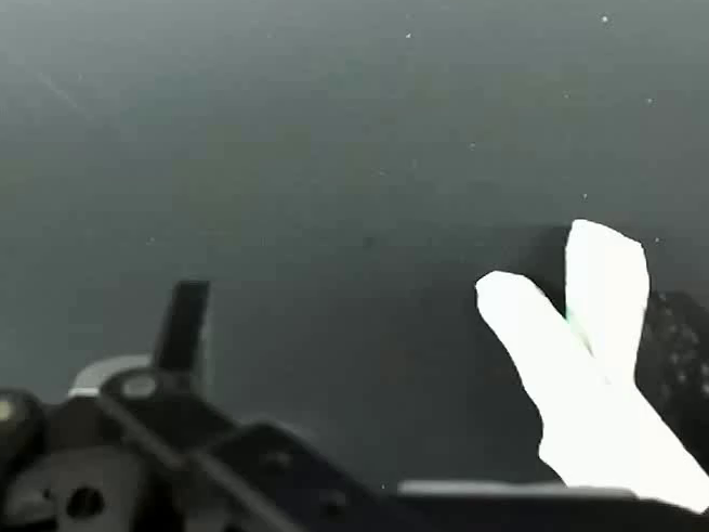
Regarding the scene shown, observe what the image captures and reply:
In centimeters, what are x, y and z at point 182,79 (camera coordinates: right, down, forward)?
(-12.3, -13.3, 55.4)

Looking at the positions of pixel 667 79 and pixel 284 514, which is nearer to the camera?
pixel 284 514

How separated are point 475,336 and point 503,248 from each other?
7.2cm

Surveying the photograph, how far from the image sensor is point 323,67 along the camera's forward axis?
21.23 inches

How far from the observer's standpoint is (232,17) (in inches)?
21.01

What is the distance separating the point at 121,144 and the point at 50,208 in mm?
84

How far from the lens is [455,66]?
529 mm

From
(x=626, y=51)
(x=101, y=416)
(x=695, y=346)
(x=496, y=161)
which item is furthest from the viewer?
(x=496, y=161)

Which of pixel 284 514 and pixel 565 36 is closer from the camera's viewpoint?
pixel 284 514

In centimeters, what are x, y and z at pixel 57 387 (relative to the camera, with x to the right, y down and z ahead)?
(-25.5, 10.4, 66.7)

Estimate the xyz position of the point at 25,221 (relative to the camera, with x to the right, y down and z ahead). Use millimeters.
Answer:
(-263, -35, 612)

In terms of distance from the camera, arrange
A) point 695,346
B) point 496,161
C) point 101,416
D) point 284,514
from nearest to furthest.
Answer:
point 284,514, point 101,416, point 695,346, point 496,161

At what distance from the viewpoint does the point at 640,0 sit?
0.502 metres

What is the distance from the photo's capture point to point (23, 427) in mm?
101

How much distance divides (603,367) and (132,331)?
363 mm

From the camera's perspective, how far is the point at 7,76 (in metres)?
0.569

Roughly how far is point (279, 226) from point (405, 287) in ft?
0.337

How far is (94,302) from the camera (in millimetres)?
632

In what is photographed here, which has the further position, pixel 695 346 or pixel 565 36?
pixel 565 36

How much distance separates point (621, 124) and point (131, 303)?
386 millimetres

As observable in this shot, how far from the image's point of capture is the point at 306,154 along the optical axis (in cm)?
56.4

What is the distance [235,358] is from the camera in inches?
24.94

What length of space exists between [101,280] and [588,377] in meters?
0.375
